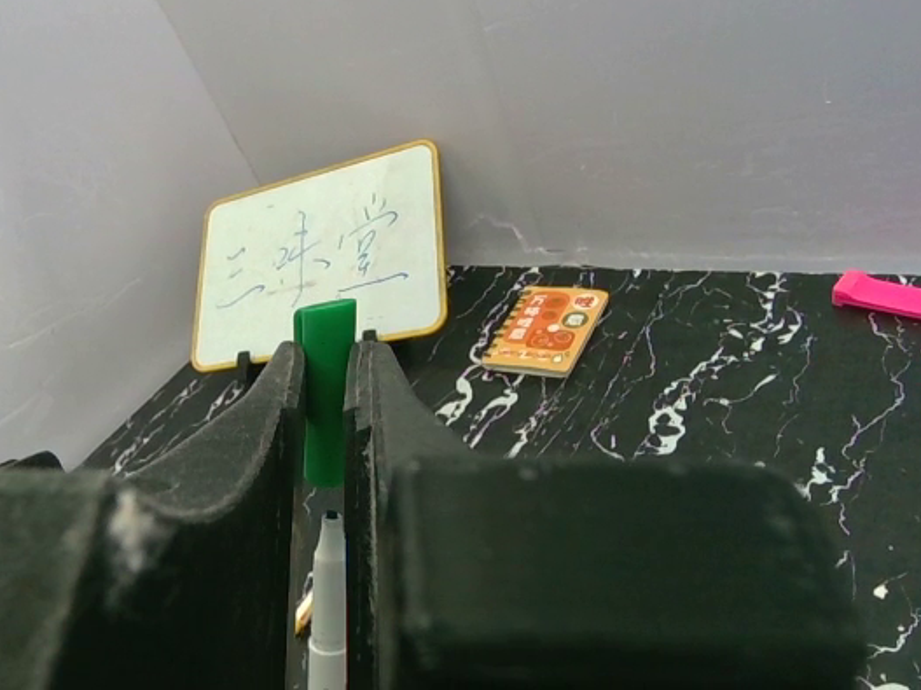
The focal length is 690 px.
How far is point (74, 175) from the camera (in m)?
0.760
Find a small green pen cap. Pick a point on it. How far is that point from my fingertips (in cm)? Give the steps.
Where the fingertips would meet: pixel (334, 354), depth ≈ 14.9 cm
Small green pen cap: pixel (325, 324), depth ≈ 14.2 cm
Forward = object depth - fingertip depth = 14.2 - 14.9 = -0.7 cm
Right of the fingertips ≈ -0.1 cm
Down from the fingertips ≈ -0.7 cm
Distance = √(forward² + right² + down²) = √((-0.7)² + (-0.1)² + (-0.7)²) = 1.0 cm
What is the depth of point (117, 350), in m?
0.802
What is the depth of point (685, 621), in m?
0.030
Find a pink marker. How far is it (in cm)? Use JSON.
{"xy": [865, 292], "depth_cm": 47.1}
